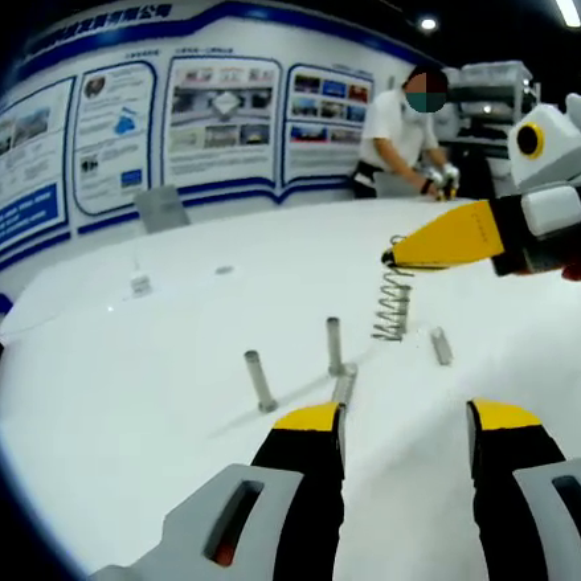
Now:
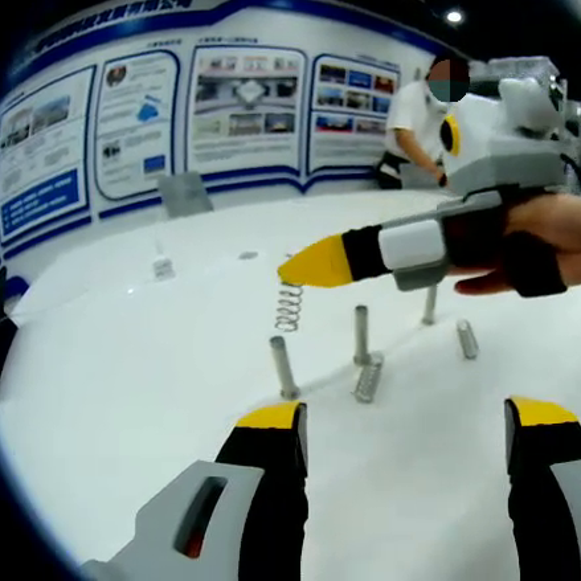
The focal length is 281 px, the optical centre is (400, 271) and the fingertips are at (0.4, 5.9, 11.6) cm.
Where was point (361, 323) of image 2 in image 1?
[334, 335]
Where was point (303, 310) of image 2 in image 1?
[276, 324]
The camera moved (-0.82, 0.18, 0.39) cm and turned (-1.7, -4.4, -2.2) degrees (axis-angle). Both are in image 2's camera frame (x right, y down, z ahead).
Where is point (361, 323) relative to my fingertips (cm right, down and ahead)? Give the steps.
In image 1: (334, 335)
Lens distortion: small
Without the rotation = (334, 335) rotated by (1.7, 4.4, 2.2) degrees = (355, 323)
Disparity in x = 355 - 361 = -6 px, too small to triangulate
Depth by eye ≈ 23.6 cm
Right of the camera = (x - centre x) × depth / focal length = (361 - 400) × 23.6 / 281 = -3.3 cm
Down from the camera = (y - centre y) × depth / focal length = (323 - 271) × 23.6 / 281 = 4.4 cm
From the fingertips = (right, down, depth) - fingertips = (-3.3, 4.4, 23.6) - (0.4, 5.9, 11.6) = (-3.7, -1.5, 12.0) cm
Between the fingers? no
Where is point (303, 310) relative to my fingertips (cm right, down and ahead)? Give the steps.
In image 1: (276, 324)
Lens distortion: small
Without the rotation = (276, 324) rotated by (1.7, 4.4, 2.2) degrees = (300, 310)
Disparity in x = 300 - 303 = -3 px, too small to triangulate
Depth by eye ≈ 32.9 cm
Right of the camera ≈ -11.8 cm
Down from the camera ≈ 4.8 cm
From the fingertips = (right, down, depth) - fingertips = (-11.8, 4.8, 32.9) - (0.4, 5.9, 11.6) = (-12.2, -1.1, 21.3) cm
Between the fingers? no
